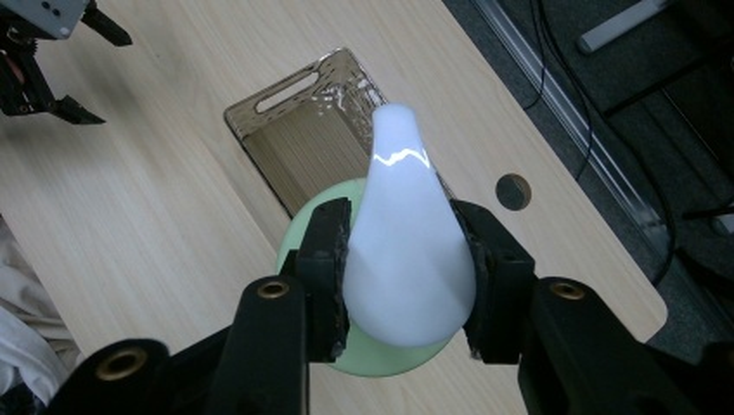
Is the glossy white teardrop pump small enough across to fit a 50 millimeters opening? Reply YES or NO. Answer: YES
What size is the glossy white teardrop pump along its longest edge? A rough figure will do. Answer: 50 millimeters
